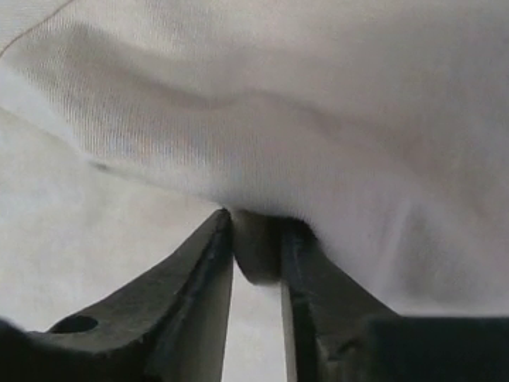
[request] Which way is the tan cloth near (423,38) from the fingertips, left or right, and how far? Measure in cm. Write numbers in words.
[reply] four centimetres right
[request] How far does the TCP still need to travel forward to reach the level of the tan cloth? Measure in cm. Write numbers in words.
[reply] three centimetres
